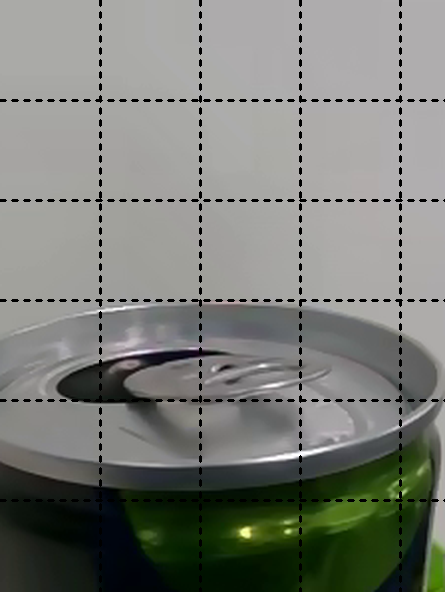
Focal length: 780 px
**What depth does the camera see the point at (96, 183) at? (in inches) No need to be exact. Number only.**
17

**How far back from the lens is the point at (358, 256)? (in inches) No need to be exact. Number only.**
21

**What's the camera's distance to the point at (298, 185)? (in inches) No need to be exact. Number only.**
20

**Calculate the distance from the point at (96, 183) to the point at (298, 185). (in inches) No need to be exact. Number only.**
5

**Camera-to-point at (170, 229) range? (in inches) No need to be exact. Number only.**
18

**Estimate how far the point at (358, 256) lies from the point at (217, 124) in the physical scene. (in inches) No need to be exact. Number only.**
6

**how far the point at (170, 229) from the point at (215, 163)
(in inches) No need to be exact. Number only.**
2

